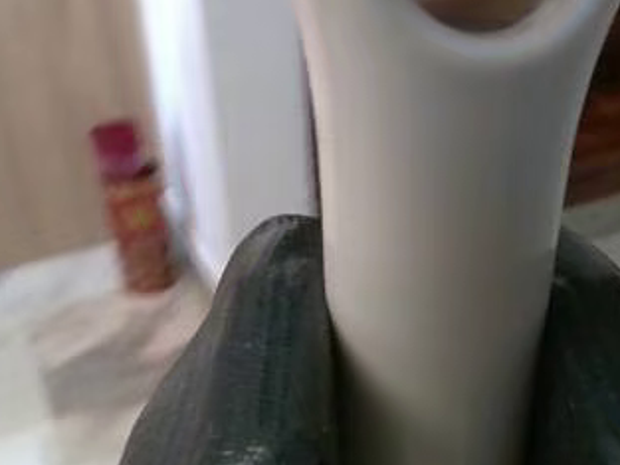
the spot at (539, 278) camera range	2.6 inches
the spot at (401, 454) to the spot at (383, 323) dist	0.6 inches
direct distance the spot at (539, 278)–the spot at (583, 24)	0.8 inches
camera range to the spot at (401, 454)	2.9 inches
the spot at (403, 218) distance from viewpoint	2.4 inches
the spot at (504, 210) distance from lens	2.4 inches
